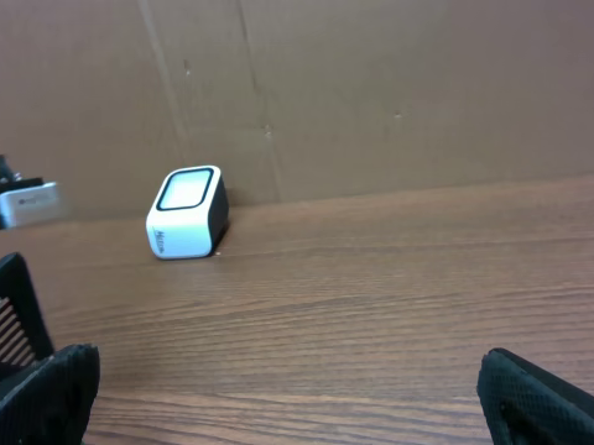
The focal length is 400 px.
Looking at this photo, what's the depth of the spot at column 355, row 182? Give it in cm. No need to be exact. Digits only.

62

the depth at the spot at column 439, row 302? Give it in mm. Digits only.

379

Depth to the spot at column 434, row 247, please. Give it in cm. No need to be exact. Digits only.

46

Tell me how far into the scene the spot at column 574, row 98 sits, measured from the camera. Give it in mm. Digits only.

518

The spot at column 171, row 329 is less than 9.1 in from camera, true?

No.

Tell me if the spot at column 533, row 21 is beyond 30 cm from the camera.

Yes.

